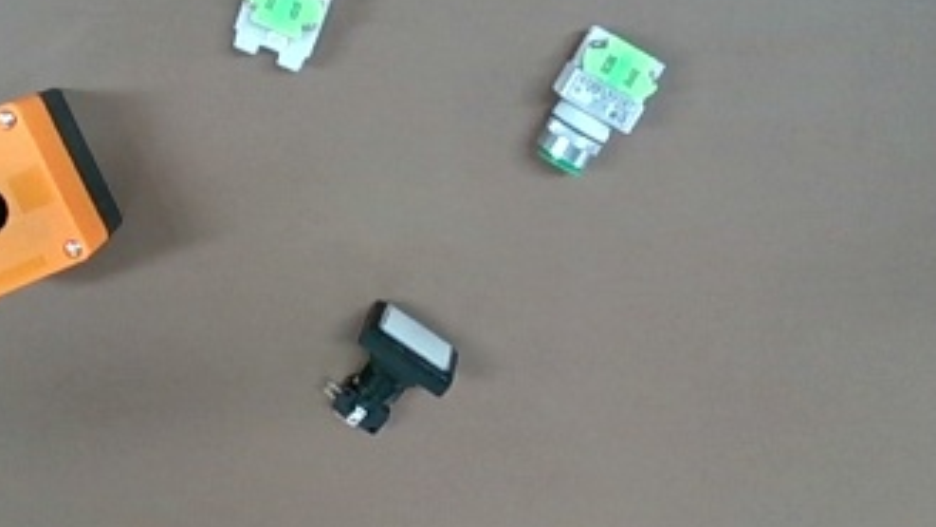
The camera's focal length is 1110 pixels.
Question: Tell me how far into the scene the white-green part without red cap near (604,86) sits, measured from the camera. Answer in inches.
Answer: about 19.7 in

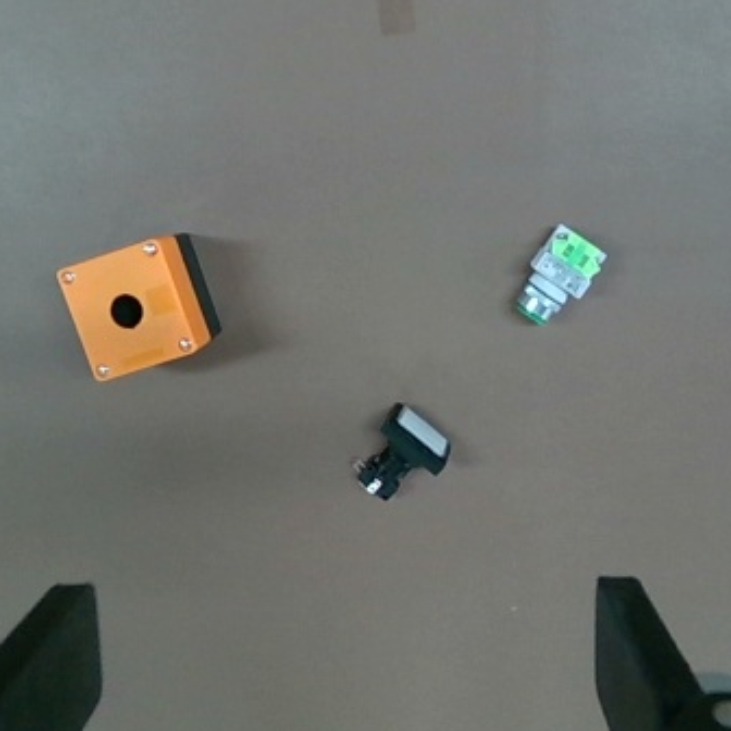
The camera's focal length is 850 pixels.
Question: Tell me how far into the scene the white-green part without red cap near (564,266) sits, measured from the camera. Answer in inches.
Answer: about 22.0 in

